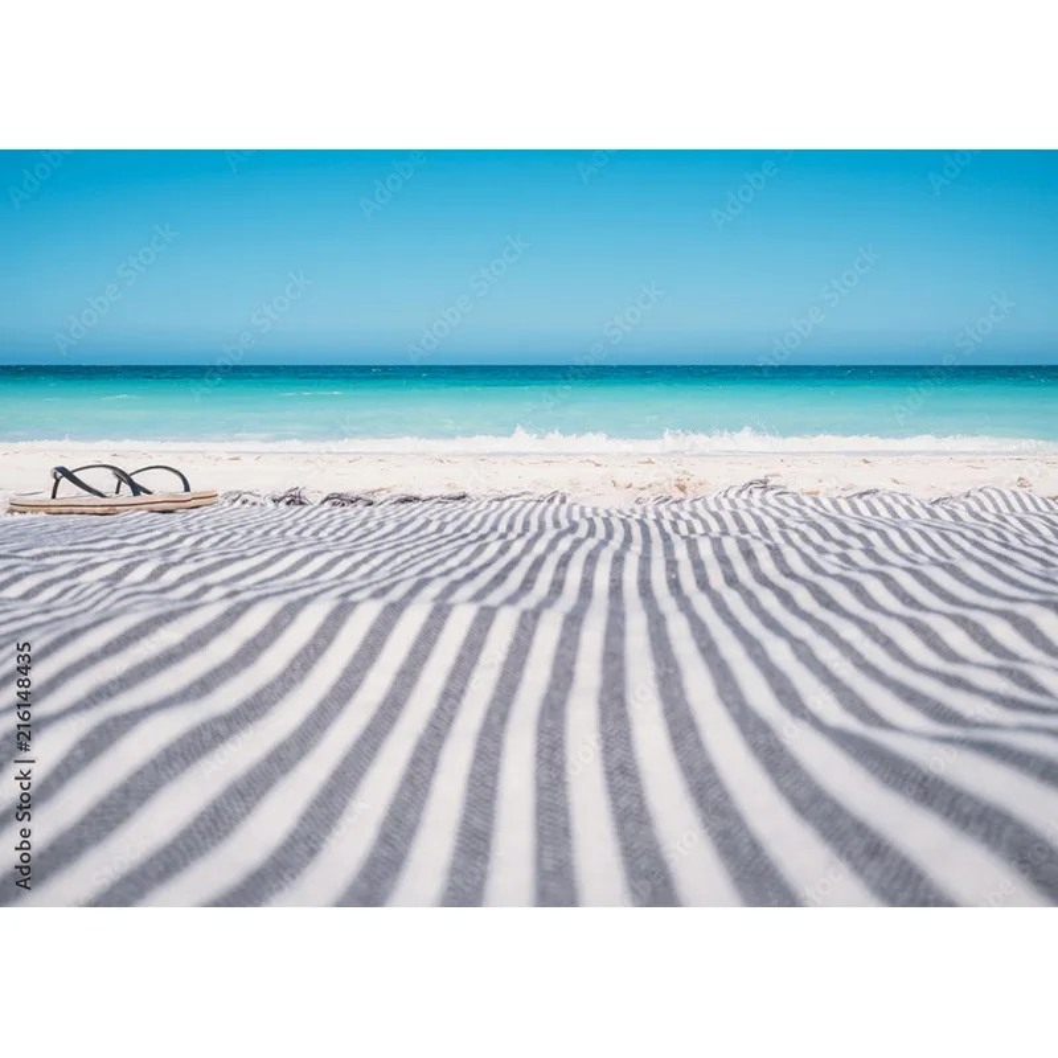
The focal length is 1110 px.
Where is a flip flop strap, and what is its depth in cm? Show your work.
Position in the image: (85, 486)
Edge pixels: (52, 476), (143, 489)
Size in the image = √((143 - 52)² + (489 - 476)²) = 92 px
True size ≈ 13.1 cm
Depth = focal length × true size / size in the image = 1110 × 13.1 / 92 = 158.1 cm
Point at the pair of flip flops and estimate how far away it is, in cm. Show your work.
Position in the image: (115, 500)
Edge pixels: (12, 497), (216, 492)
Size in the image = √((216 - 12)² + (497 - 492)²) = 204 px
True size ≈ 27.9 cm
Depth = focal length × true size / size in the image = 1110 × 27.9 / 204 = 151.8 cm
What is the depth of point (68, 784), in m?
0.715
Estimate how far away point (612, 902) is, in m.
0.680
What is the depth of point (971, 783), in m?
0.684
